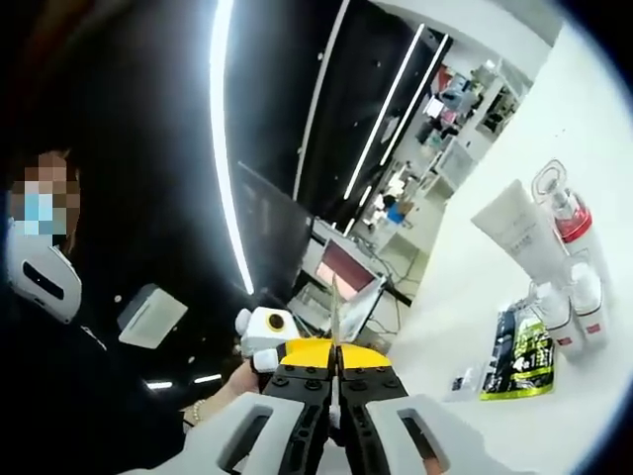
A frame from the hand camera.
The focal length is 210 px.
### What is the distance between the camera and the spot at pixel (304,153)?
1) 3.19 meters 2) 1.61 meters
1

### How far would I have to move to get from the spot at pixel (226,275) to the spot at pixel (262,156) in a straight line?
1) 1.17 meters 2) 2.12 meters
2

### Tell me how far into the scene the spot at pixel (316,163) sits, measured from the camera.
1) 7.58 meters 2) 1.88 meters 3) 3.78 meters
3

